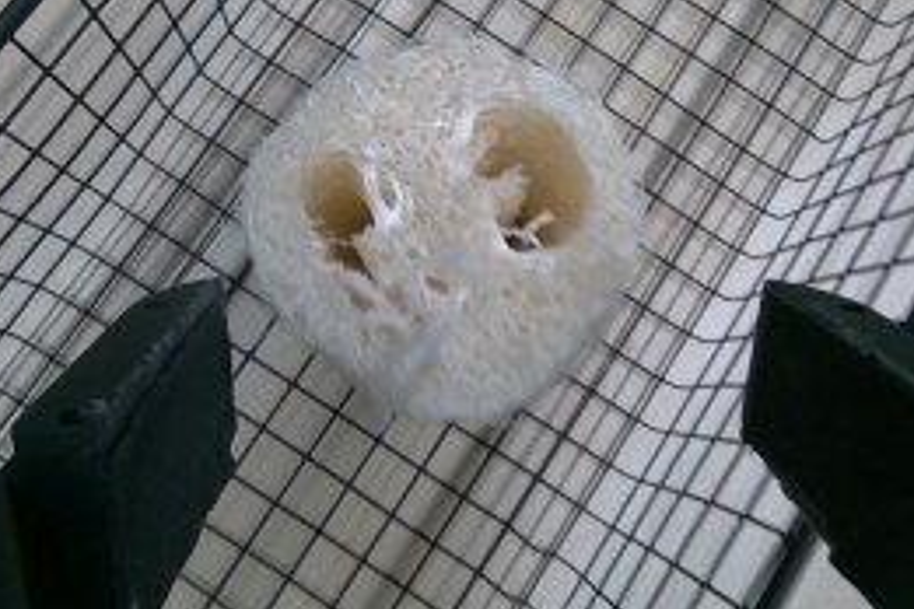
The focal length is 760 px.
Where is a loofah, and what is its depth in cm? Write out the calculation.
Location: (442, 229)
Edge pixels: (310, 92), (587, 349)
Size in pixels = √((587 − 310)² + (349 − 92)²) = 378 px
Physical size ≈ 5.9 cm
Depth = focal length × physical size ÷ size in pixels = 760 × 5.9 ÷ 378 = 11.9 cm
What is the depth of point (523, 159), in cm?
11.9
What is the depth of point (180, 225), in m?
0.192
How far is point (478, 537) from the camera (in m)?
0.188
